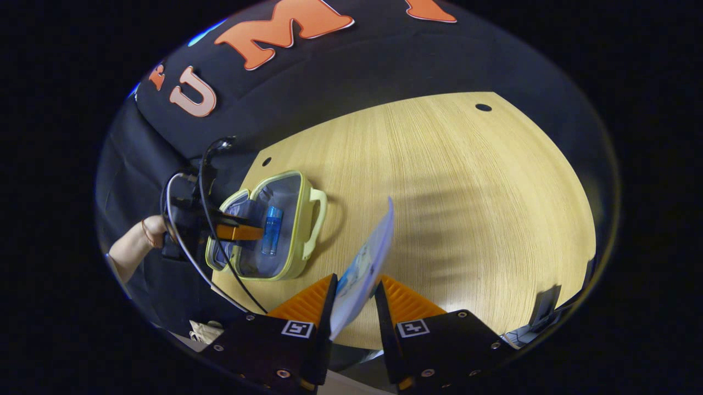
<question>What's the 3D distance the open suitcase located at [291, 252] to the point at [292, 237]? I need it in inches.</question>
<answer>1.3</answer>
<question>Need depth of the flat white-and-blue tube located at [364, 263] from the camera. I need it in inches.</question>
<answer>4.3</answer>
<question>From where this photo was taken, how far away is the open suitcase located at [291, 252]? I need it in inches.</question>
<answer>11.9</answer>
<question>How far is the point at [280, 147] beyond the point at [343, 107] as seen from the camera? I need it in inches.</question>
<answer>6.2</answer>
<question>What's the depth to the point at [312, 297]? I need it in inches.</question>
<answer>4.1</answer>
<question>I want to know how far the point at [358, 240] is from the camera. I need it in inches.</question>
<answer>13.7</answer>
